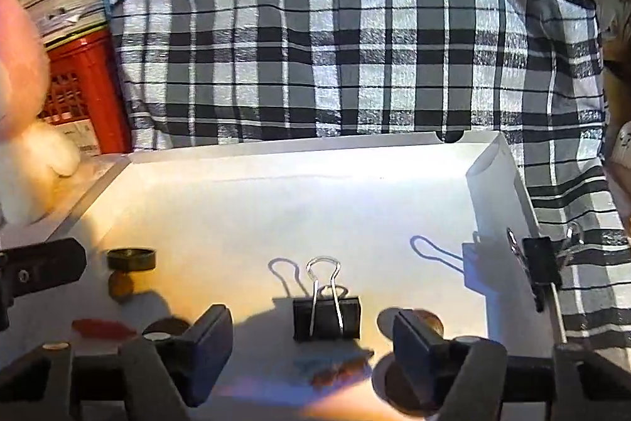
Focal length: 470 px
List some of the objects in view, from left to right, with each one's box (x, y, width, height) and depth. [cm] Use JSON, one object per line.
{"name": "red plastic basket", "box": [40, 28, 91, 125], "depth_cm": 43.4}
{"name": "red chili pepper", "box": [72, 319, 65, 22], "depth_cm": 24.7}
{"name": "black round cap", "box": [107, 248, 49, 24], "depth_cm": 27.8}
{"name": "black binder clip", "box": [293, 256, 68, 86], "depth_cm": 22.5}
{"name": "black binder clip", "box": [507, 223, 74, 89], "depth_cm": 20.5}

